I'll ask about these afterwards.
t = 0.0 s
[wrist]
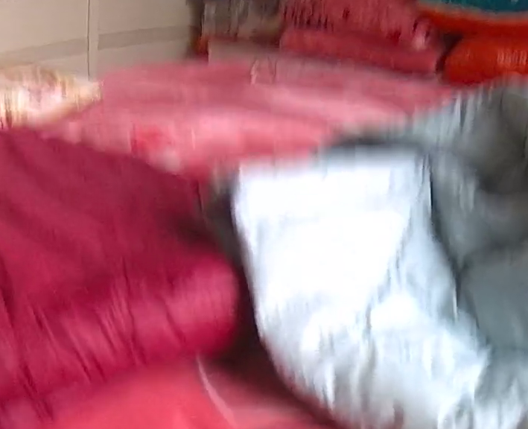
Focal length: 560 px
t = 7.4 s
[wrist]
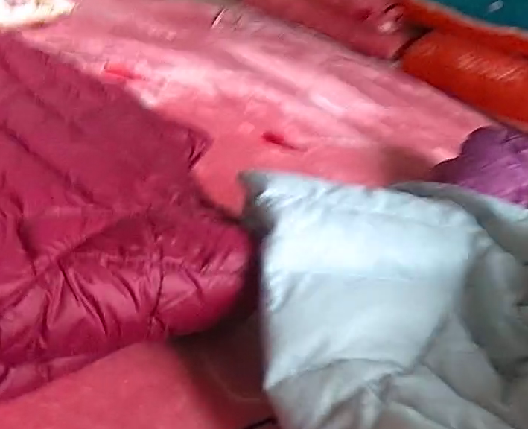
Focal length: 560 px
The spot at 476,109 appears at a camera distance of 141 centimeters.
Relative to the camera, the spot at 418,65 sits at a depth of 151 centimeters.
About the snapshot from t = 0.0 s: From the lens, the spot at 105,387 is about 30 centimeters away.
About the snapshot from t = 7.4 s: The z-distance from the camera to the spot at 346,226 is 29 centimeters.
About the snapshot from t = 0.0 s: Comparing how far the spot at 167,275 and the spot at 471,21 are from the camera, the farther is the spot at 471,21.
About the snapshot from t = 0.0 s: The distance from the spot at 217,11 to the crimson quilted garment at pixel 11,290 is 255 centimeters.
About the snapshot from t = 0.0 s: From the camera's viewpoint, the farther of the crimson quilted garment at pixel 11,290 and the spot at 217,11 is the spot at 217,11.
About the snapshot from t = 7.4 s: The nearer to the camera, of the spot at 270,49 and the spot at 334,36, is the spot at 270,49.
